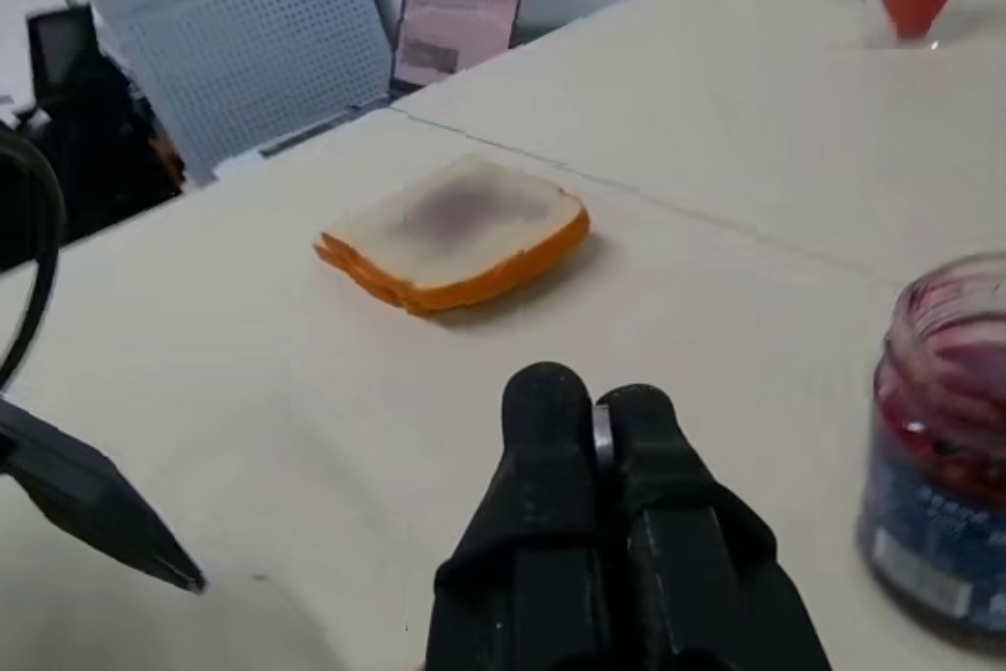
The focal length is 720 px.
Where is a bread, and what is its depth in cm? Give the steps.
Position in the image: (481, 228)
Edge pixels: (365, 286), (557, 187)
Size in pixels = sqrt((557 - 365)^2 + (286 - 187)^2) = 216 px
Physical size: about 10.9 cm
Depth = focal length * physical size / size in pixels = 720 * 10.9 / 216 = 36.3 cm
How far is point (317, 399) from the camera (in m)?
0.310
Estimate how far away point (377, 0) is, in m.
1.446
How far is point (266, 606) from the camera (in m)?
0.227
